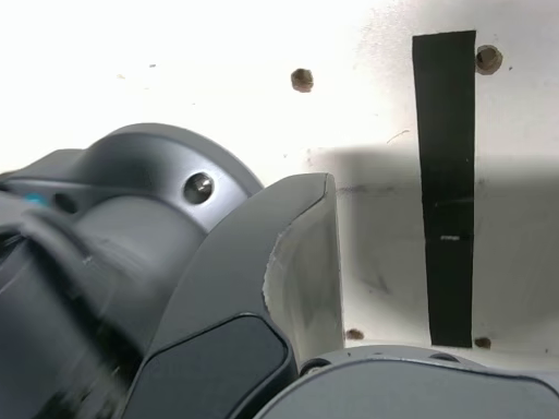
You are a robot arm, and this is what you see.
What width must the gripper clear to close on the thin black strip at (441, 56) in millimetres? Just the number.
19
